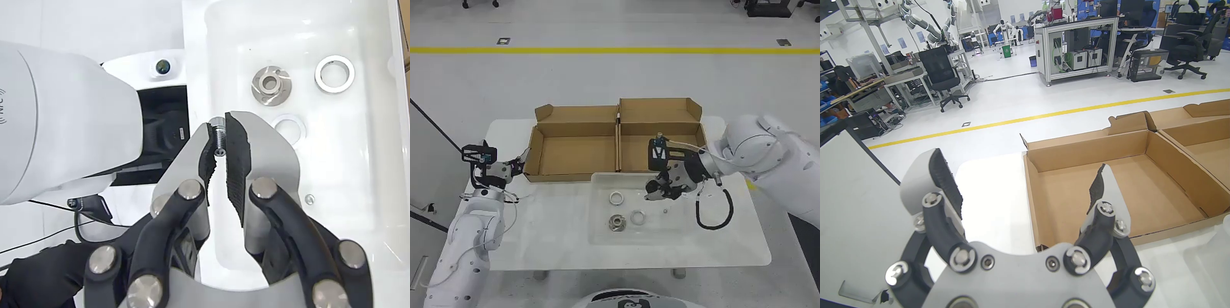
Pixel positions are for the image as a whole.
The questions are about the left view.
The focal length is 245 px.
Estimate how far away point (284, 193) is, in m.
0.084
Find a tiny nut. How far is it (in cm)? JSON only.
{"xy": [309, 198], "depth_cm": 32.7}
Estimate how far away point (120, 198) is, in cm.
83.3
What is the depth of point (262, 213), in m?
0.082
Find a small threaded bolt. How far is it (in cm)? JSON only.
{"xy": [218, 136], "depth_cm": 12.6}
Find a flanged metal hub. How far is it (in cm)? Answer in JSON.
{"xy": [273, 85], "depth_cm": 33.8}
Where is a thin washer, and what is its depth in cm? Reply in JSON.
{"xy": [290, 126], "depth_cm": 33.7}
